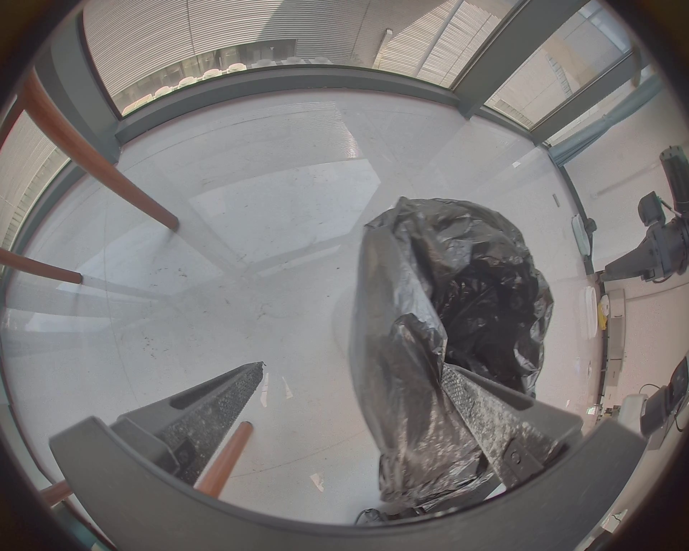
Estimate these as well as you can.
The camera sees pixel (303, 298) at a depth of 340 mm.
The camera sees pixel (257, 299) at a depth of 320 mm.
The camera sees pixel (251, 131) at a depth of 377 mm.
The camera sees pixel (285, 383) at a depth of 304 mm.
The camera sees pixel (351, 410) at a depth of 321 mm.
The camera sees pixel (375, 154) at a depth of 450 mm.
